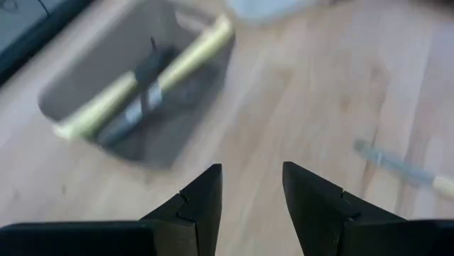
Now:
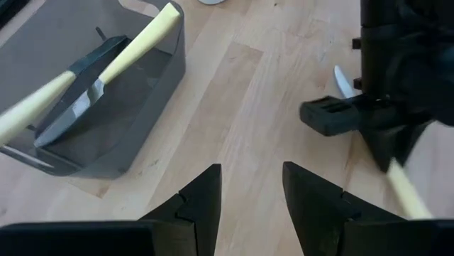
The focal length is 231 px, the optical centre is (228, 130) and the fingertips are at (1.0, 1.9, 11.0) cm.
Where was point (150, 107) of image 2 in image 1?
[198, 114]
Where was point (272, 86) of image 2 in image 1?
[302, 105]
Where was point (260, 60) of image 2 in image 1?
[291, 81]
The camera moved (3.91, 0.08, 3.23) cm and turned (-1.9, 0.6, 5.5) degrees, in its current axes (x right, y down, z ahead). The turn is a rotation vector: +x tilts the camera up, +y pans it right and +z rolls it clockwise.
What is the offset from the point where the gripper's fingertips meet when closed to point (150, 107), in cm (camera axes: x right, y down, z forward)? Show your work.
Same point in image 1: (198, 114)
Lens distortion: small
With the camera's turn undone = (198, 114) rotated by (1.9, -0.6, -5.5) degrees = (194, 109)
Shift in x = 194 - 150 = 44 px
Pixels from centre = 194 - 228 = -34 px
Depth = (focal length * move right - pixels from centre * move ahead) / shift = (231 * 3.91 - (-34) * 3.23) / 44 = (903.21 - (-109.82)) / 44 = 1013.03 / 44 = 23.0 cm
Right of the camera = (x - centre x) * depth / focal length = (150 - 228) * 23.0 / 231 = -7.8 cm
Down from the camera = (y - centre y) * depth / focal length = (107 - 130) * 23.0 / 231 = -2.3 cm
From the fingertips = (right, down, depth) - fingertips = (-7.8, -2.3, 23.0) - (1.0, 1.9, 11.0) = (-8.8, -4.2, 12.0) cm
Between the fingers? no
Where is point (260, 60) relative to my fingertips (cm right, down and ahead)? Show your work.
Same point in image 1: (291, 81)
Lens distortion: small
With the camera's turn undone = (291, 81) rotated by (1.9, -0.6, -5.5) degrees = (284, 67)
Shift in x = 284 - 260 = 24 px
Pixels from centre = 284 - 228 = 56 px
Depth = (focal length * move right - pixels from centre * move ahead) / shift = (231 * 3.91 - 56 * 3.23) / 24 = (903.21 - 180.88) / 24 = 722.33 / 24 = 30.1 cm
Right of the camera = (x - centre x) * depth / focal length = (260 - 228) * 30.1 / 231 = 4.2 cm
Down from the camera = (y - centre y) * depth / focal length = (60 - 130) * 30.1 / 231 = -9.1 cm
From the fingertips = (right, down, depth) - fingertips = (4.2, -9.1, 30.1) - (1.0, 1.9, 11.0) = (3.2, -11.0, 19.1) cm
Between the fingers? no
